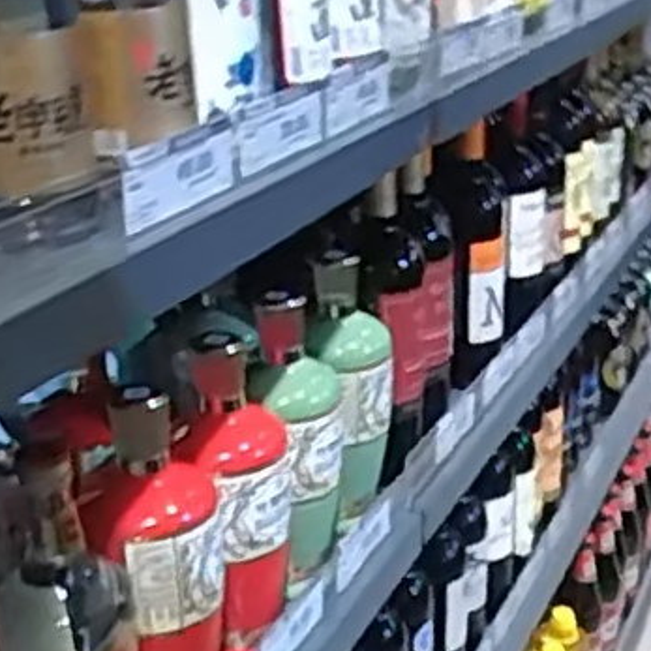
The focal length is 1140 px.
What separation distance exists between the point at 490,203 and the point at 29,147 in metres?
0.693

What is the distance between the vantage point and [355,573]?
0.864 meters

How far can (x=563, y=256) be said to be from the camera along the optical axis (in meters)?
1.326

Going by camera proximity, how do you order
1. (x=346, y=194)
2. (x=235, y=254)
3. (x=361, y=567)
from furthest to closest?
(x=361, y=567), (x=346, y=194), (x=235, y=254)

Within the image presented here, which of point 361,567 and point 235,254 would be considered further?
point 361,567

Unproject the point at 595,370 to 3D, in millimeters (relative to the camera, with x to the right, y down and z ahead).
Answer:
(388, 65, 1670)

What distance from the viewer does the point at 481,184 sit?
3.605 feet

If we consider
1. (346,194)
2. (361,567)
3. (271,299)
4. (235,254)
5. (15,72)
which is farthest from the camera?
(361,567)

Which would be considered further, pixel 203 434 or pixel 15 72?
pixel 203 434

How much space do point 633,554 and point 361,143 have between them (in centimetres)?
132.0

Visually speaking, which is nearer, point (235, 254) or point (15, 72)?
point (15, 72)

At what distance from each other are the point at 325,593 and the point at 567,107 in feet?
2.274

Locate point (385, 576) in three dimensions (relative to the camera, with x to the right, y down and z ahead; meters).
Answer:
(0.047, 0.199, 0.903)

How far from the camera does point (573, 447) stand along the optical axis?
1.584 metres

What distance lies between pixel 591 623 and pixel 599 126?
736 mm

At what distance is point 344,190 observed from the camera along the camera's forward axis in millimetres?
706

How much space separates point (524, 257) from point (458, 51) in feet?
1.276

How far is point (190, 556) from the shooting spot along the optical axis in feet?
2.143

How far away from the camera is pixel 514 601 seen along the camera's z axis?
1340mm

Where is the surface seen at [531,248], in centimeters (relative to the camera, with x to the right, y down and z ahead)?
(22.0, -8.2, 123.7)

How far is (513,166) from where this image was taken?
1166 mm

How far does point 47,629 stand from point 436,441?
46.6cm

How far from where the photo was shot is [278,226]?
637 millimetres
